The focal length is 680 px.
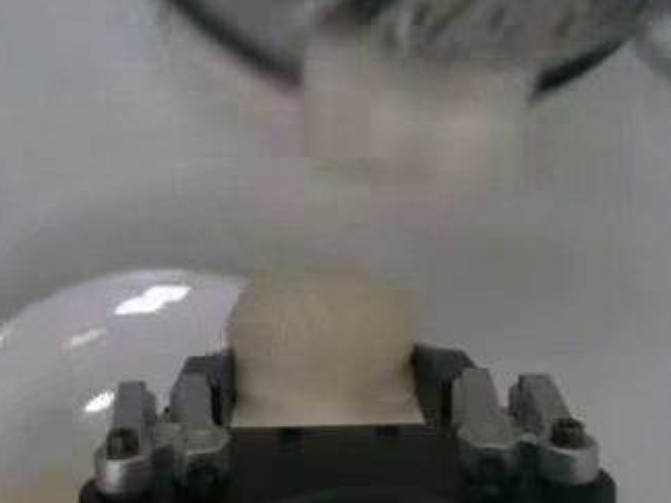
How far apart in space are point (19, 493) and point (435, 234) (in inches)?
11.70

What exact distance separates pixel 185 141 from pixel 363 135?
214 mm

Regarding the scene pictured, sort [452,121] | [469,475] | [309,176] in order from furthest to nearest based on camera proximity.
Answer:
[309,176] → [452,121] → [469,475]

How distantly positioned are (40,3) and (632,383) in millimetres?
460

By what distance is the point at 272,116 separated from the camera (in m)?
0.439

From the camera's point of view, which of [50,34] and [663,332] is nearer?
[50,34]

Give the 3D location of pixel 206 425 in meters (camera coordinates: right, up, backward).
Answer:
(-0.030, -0.040, -0.160)

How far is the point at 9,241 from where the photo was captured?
409 millimetres

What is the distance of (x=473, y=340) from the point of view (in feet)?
1.472

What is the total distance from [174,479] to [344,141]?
0.137 metres

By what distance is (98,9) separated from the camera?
0.426 m

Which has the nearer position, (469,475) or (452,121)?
(469,475)

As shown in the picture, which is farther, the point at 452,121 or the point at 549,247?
the point at 549,247

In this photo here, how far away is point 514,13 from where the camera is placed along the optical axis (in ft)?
1.007

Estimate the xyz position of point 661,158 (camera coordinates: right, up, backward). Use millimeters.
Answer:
(226, 65, -478)

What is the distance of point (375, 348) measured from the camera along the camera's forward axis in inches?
9.14

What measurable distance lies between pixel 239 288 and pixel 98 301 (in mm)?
82

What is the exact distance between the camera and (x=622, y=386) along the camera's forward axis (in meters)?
0.463

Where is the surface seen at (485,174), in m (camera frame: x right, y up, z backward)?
(0.056, 0.029, -0.258)

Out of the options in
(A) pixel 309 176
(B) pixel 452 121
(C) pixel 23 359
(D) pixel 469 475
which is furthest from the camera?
(A) pixel 309 176

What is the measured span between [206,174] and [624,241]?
0.932ft

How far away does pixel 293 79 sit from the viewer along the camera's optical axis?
28.0 centimetres

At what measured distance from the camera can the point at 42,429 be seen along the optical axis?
1.306 feet
